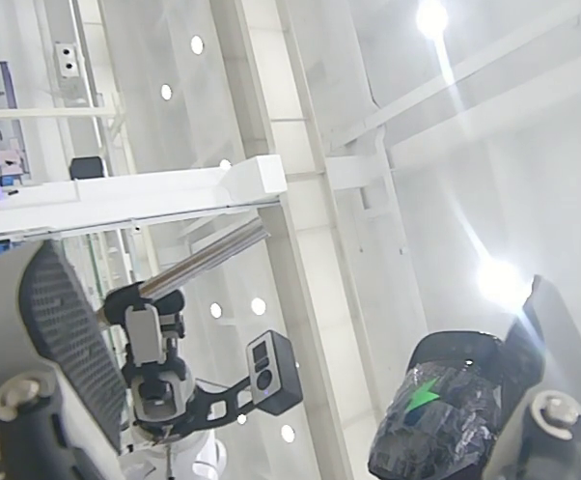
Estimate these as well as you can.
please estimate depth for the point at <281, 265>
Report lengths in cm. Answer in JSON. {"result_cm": 580.7}
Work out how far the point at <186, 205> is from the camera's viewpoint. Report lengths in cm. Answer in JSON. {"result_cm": 576.6}
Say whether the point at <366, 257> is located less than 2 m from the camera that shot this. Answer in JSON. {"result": false}
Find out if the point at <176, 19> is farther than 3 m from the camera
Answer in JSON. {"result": true}
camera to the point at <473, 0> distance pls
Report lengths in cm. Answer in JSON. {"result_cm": 400.3}
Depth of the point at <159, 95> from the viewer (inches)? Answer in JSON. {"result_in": 254.9}
